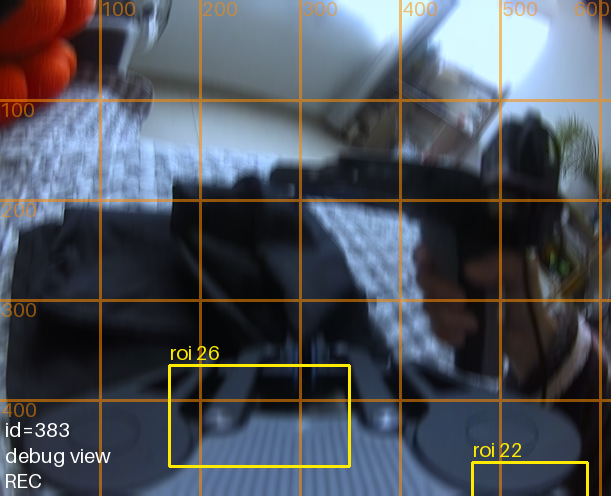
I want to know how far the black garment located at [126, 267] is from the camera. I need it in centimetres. approx. 15.8 cm
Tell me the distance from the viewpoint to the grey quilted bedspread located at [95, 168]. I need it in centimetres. approx. 21.4 cm
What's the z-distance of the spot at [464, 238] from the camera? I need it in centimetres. approx. 15.7 cm
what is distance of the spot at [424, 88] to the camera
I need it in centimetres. approx. 211.5 cm
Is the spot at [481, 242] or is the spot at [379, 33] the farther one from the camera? the spot at [379, 33]
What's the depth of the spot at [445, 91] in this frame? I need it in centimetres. approx. 195.1 cm
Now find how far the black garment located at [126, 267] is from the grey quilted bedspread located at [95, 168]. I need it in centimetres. approx. 14.5 cm
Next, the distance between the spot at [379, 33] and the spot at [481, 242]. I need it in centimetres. approx. 266.1 cm
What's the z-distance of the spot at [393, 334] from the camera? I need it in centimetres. approx. 26.1 cm
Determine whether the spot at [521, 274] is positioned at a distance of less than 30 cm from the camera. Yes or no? yes
